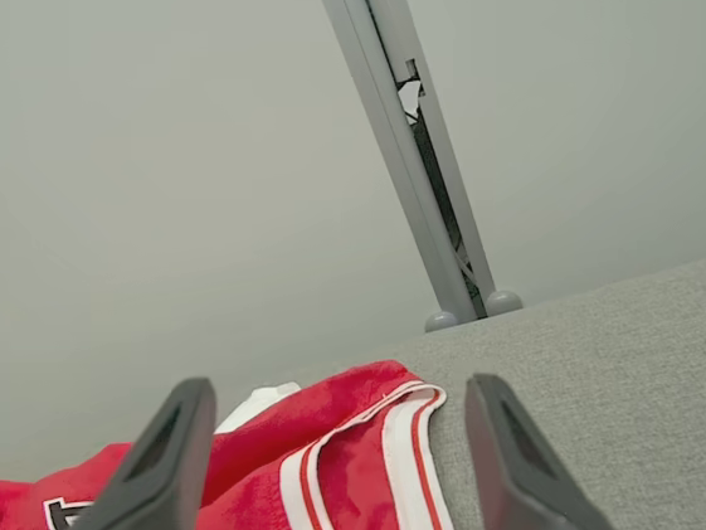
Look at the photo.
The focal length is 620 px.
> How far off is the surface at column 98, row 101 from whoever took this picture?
~63.4 cm
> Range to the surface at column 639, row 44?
~56.2 cm
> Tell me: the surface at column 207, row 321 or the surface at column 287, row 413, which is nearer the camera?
the surface at column 287, row 413
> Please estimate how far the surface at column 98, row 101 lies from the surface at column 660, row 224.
~58.1 cm
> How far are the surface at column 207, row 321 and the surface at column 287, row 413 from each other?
~43.9 cm
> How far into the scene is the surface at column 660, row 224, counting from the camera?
~62.9 cm
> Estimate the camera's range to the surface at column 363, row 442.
~29.2 cm
